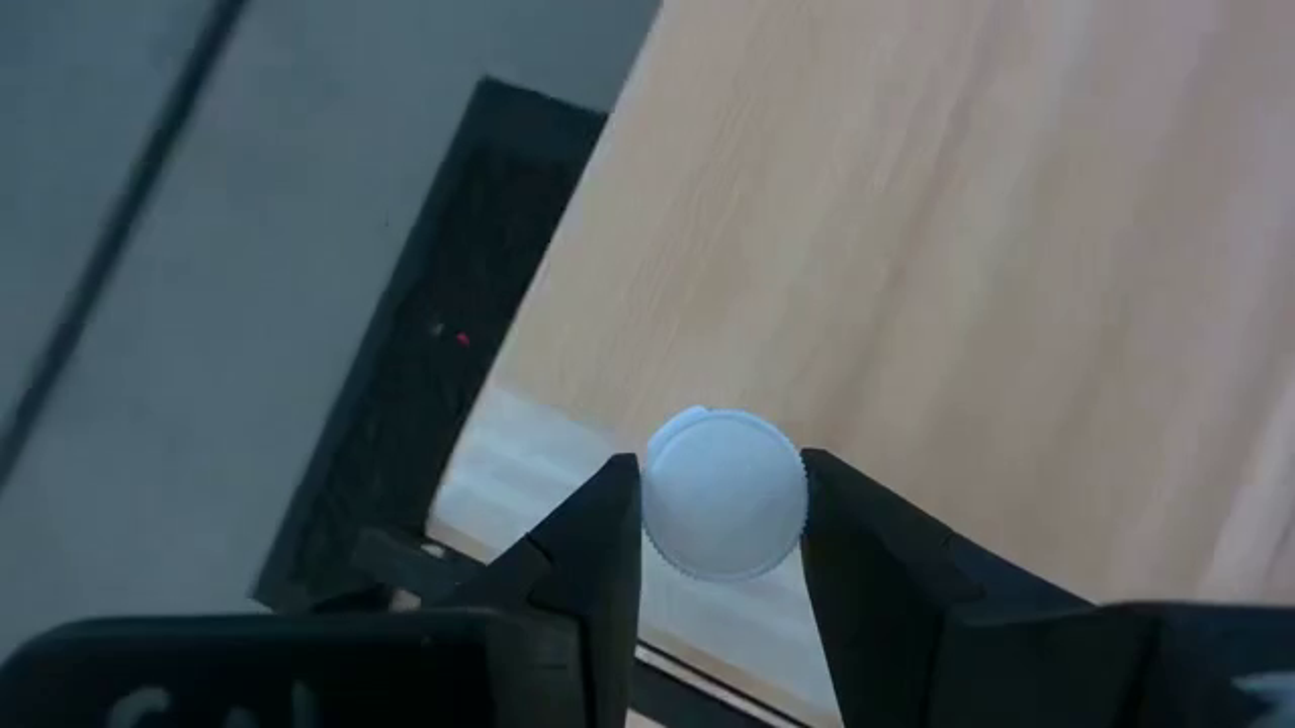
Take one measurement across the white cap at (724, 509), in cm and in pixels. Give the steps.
Physical span ≈ 2.7 cm
Endpoints: (724, 411), (724, 581)
Span in pixels = 581 − 411 = 170 px
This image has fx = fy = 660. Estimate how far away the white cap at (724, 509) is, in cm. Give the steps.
Depth = focal length × physical span ÷ span in pixels = 660 × 2.7 ÷ 170 = 10.5 cm
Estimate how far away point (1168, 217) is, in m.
0.175
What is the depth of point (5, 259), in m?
1.465
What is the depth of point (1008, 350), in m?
0.178
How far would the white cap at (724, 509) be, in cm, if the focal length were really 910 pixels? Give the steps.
Depth = focal length × physical span ÷ span in pixels = 910 × 2.7 ÷ 170 = 14.5 cm
